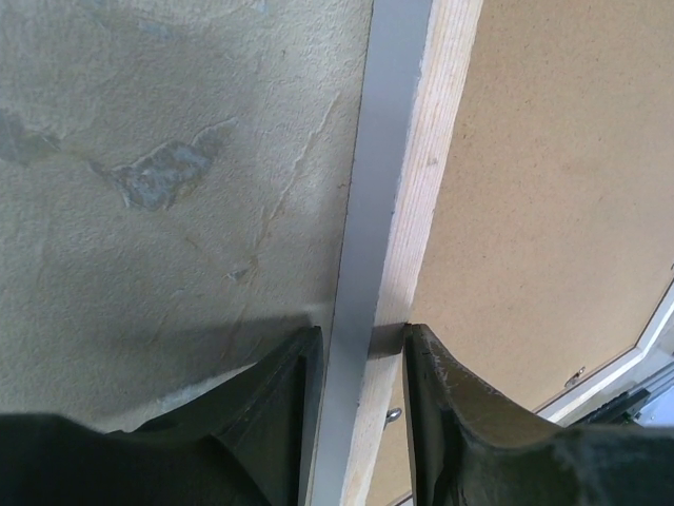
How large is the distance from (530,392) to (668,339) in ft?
1.180

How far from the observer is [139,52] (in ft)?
0.287

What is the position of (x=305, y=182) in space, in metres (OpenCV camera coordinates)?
(-0.008, -0.018, 0.120)

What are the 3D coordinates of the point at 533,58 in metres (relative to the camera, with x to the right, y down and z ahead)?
(0.062, -0.061, 0.136)

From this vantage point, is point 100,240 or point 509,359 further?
point 509,359

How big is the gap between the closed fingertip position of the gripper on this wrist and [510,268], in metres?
0.084

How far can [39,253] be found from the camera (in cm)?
9.6

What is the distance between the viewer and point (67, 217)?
0.096 meters

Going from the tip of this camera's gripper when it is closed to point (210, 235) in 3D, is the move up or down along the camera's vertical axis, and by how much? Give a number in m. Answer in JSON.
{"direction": "up", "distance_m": 0.031}

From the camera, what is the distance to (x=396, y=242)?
0.412ft

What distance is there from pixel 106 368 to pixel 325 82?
0.088 m

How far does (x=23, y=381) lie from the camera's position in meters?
0.108

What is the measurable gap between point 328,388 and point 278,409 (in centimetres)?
7.9

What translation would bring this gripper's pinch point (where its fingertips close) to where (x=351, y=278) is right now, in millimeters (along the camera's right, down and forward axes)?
(-4, -19, -9)

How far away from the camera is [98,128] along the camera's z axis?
0.091 metres

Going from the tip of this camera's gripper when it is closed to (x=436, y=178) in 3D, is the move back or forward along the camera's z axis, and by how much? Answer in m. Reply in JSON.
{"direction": "back", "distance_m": 0.026}

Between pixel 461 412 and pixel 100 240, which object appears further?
pixel 100 240

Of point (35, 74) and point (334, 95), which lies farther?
point (334, 95)

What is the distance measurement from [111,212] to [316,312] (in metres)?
0.068

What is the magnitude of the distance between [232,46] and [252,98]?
0.011 meters

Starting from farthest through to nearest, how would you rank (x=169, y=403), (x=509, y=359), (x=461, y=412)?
(x=509, y=359)
(x=169, y=403)
(x=461, y=412)

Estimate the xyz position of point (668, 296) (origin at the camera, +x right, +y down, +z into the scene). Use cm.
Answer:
(28.1, 3.7, 35.2)

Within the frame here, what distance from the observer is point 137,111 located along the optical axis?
0.302 ft

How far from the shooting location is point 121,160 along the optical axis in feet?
0.313

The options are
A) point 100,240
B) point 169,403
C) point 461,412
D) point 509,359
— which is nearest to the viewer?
point 461,412

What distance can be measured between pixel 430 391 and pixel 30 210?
0.278 feet

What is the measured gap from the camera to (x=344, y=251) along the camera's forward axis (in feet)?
0.450
